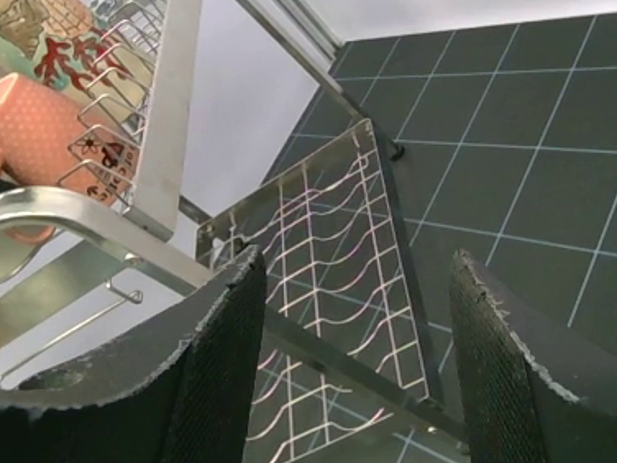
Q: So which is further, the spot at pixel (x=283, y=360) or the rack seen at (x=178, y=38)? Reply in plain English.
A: I think the spot at pixel (x=283, y=360).
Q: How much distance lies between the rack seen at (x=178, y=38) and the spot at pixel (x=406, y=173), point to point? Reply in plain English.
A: About 39.0 cm apart.
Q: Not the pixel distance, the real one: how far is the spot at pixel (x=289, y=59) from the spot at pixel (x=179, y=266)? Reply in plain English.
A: Close to 72.2 cm.
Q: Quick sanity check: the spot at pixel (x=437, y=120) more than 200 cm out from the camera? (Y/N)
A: N
